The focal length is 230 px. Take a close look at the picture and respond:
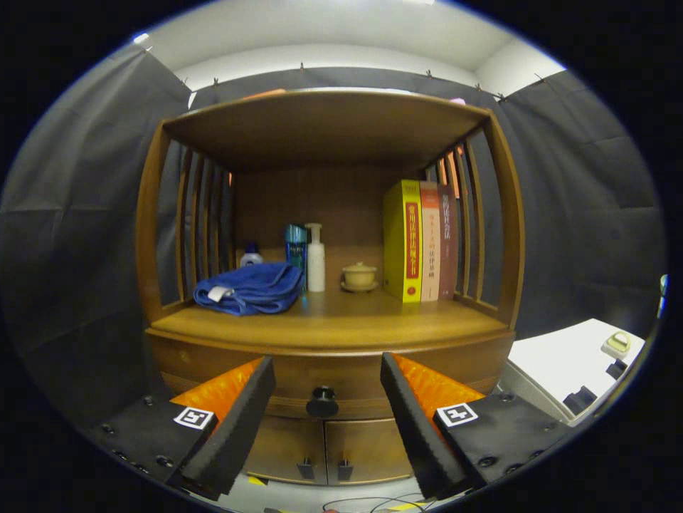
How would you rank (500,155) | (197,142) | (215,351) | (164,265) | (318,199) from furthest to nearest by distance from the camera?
(164,265)
(318,199)
(197,142)
(500,155)
(215,351)

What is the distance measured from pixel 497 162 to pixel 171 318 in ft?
1.983

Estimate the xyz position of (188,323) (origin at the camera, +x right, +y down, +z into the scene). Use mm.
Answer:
(-237, 117, 291)

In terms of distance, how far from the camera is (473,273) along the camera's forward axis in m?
0.419

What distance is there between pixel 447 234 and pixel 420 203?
0.092m

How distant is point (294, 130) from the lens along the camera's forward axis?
384 mm

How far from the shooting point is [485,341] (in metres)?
0.250

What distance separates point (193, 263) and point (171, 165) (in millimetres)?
774

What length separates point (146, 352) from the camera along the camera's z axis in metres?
0.582

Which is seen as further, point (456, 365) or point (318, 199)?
point (318, 199)

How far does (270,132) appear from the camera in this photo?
38.2 centimetres

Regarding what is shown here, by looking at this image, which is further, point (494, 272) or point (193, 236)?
point (494, 272)

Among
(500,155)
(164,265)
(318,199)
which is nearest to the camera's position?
(500,155)

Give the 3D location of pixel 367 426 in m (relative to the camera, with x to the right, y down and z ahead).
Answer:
(0.040, 0.263, 0.233)

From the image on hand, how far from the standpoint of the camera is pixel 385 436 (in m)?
0.231

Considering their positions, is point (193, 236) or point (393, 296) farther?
point (393, 296)

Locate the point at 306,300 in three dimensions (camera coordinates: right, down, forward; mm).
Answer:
(-73, 104, 472)

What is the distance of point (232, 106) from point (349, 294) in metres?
0.493

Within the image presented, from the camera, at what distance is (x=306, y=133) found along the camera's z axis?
1.318ft

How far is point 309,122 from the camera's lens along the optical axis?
1.176ft

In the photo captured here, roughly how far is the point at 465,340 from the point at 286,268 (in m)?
0.347

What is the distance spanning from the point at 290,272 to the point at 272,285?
0.070 metres

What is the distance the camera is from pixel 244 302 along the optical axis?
1.122ft
